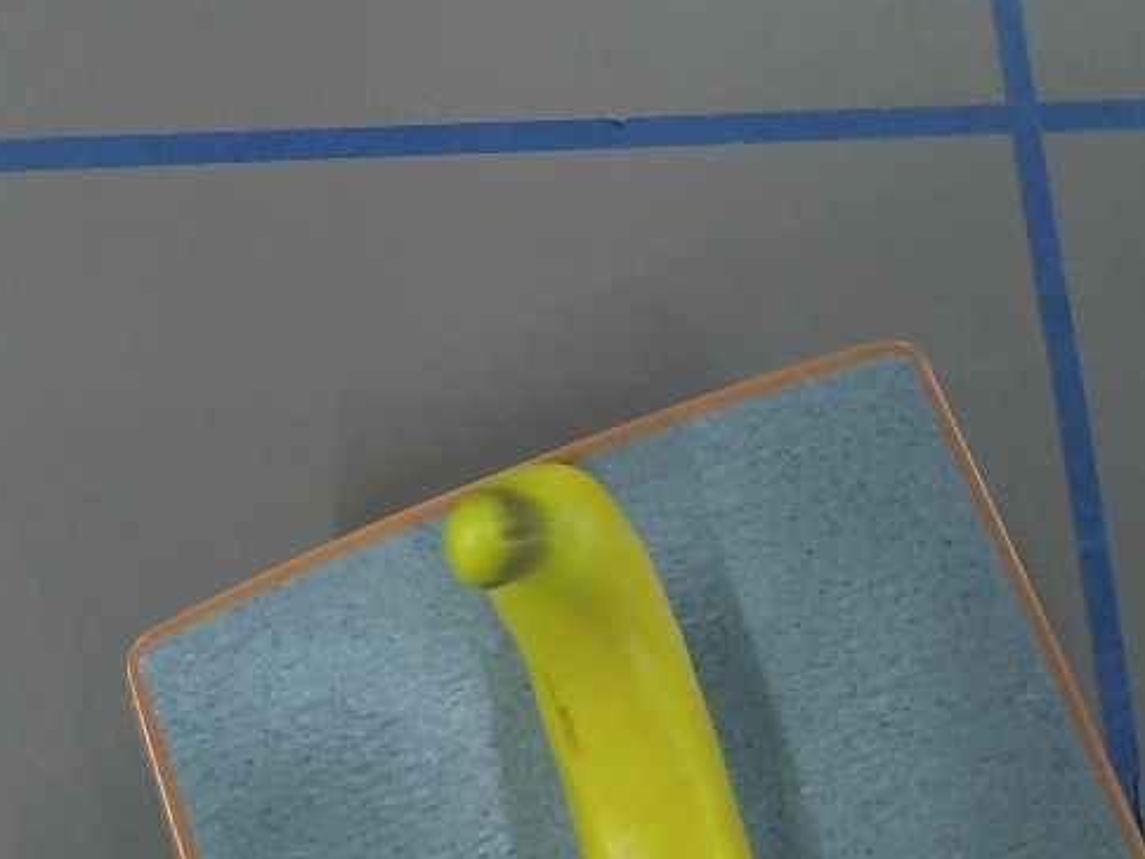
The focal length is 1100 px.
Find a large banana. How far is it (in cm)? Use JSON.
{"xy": [560, 560], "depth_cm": 22.9}
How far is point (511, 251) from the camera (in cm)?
33.8
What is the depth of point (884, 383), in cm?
27.4
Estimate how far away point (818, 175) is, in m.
0.35
